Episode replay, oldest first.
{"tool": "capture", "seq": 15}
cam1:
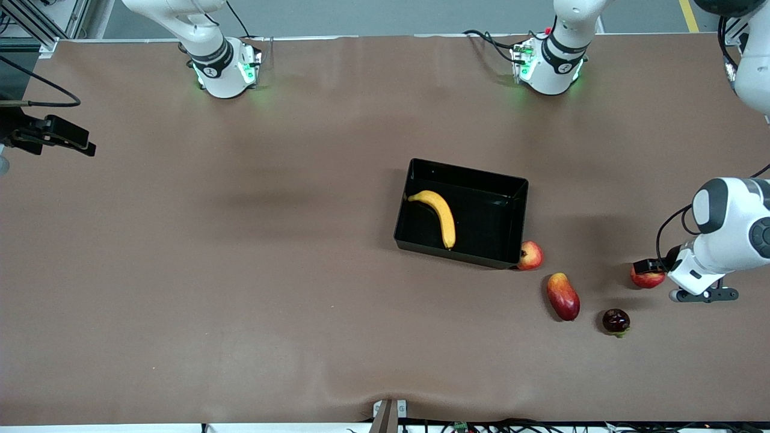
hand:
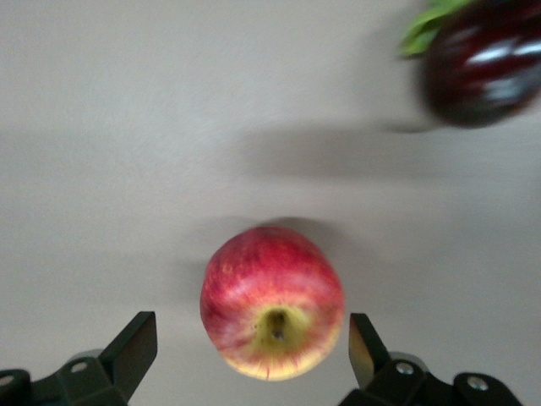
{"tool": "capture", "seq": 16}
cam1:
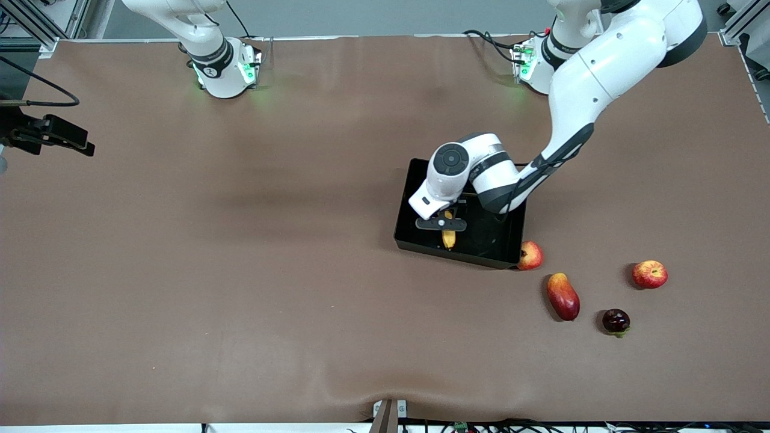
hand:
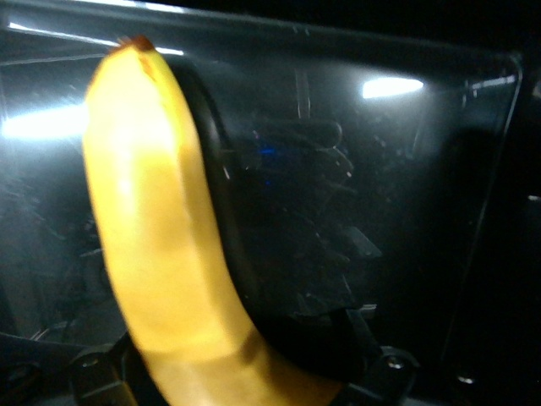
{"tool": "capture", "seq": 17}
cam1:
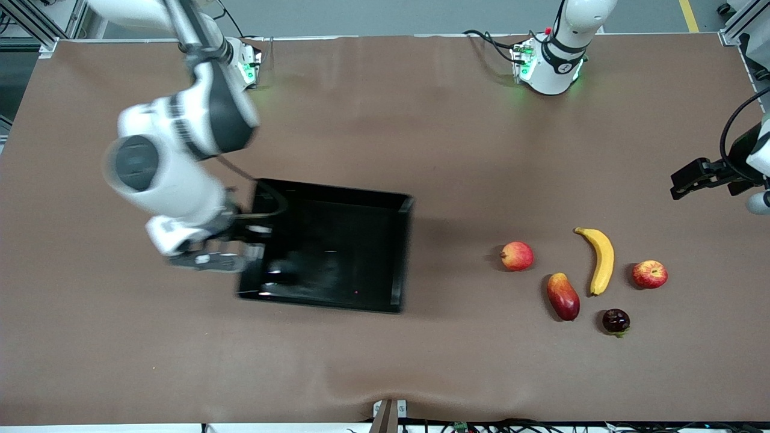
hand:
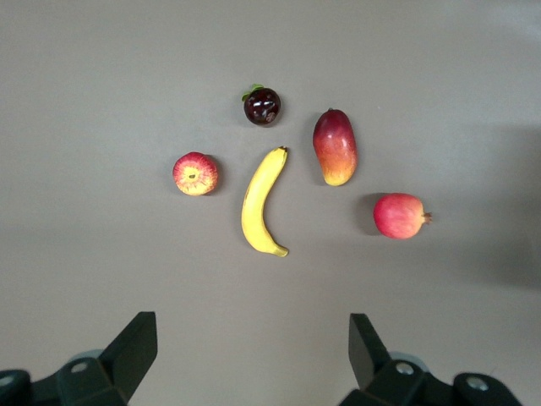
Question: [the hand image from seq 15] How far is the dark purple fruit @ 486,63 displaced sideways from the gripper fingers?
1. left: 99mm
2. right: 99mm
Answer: 2. right: 99mm

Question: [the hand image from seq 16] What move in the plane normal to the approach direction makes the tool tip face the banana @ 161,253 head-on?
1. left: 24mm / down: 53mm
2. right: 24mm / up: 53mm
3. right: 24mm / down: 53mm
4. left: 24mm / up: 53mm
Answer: 4. left: 24mm / up: 53mm

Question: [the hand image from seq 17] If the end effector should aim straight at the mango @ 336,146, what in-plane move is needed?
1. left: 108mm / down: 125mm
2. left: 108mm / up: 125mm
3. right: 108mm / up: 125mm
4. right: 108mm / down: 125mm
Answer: 3. right: 108mm / up: 125mm

